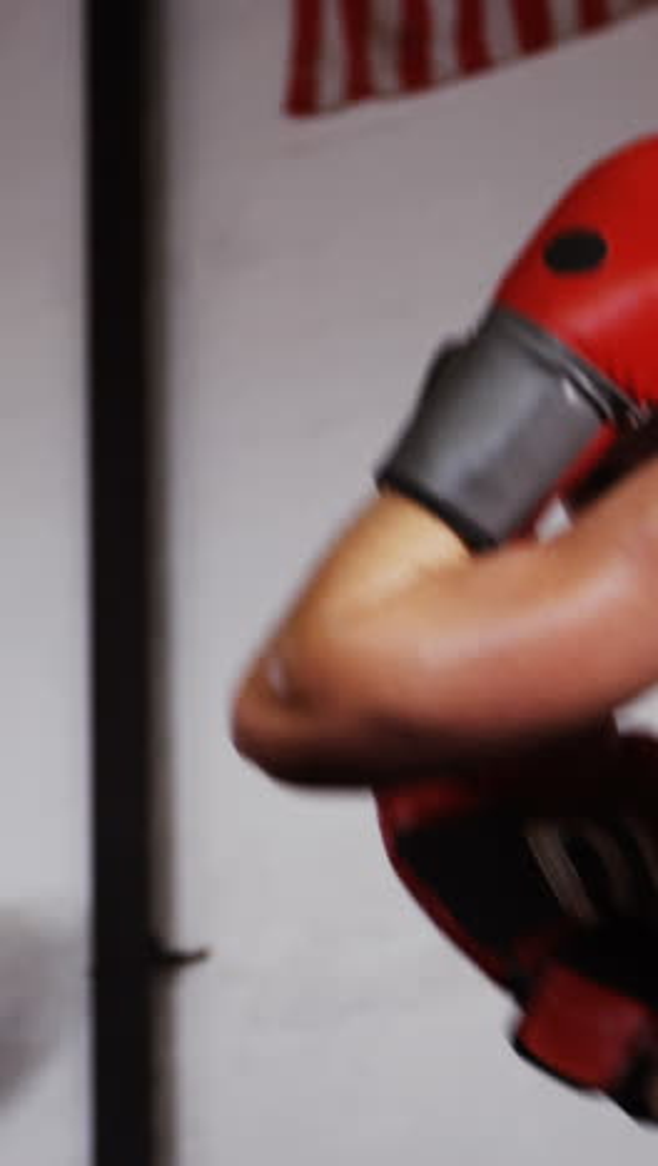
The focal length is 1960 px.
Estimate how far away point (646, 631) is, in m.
0.93
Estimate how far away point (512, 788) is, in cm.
123.1
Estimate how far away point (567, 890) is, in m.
1.25
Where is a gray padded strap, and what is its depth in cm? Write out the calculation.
Pixel: (499, 429)
Edge pixels: (422, 502), (579, 357)
Apparent span = sqrt((579 - 422)^2 + (502 - 357)^2) = 214 px
Physical span ≈ 11.0 cm
Distance = focal length * physical span / apparent span = 1960 * 11.0 / 214 = 100.7 cm
